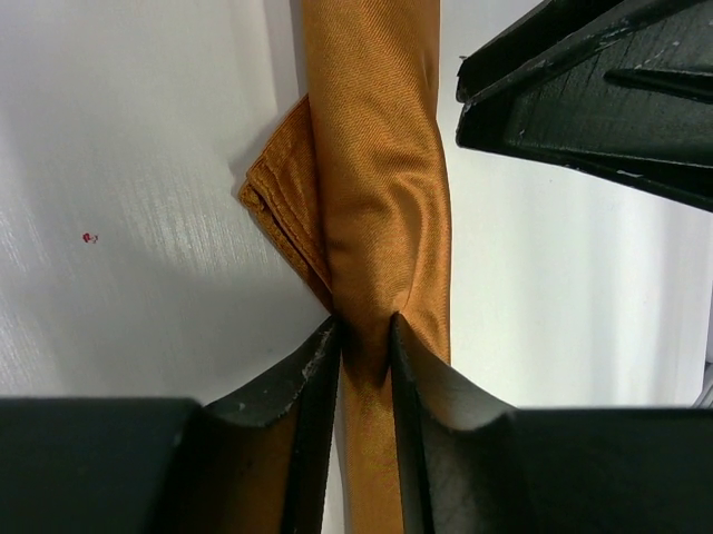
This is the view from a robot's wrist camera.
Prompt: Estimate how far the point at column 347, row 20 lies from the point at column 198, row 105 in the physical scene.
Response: 48 millimeters

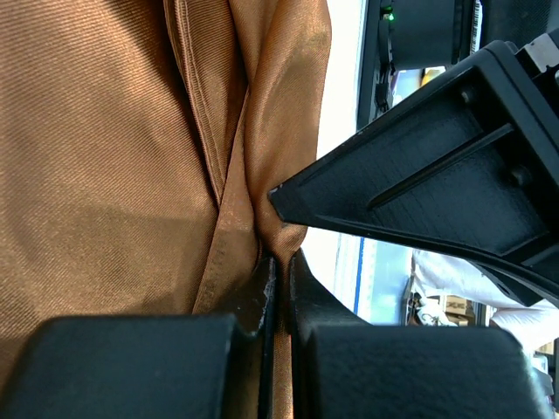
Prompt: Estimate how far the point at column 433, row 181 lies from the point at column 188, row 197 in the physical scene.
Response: 82 millimeters

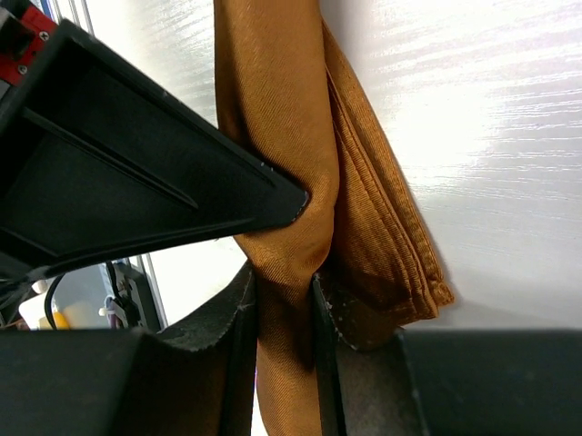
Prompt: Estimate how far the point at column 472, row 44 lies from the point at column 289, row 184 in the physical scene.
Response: 61 millimeters

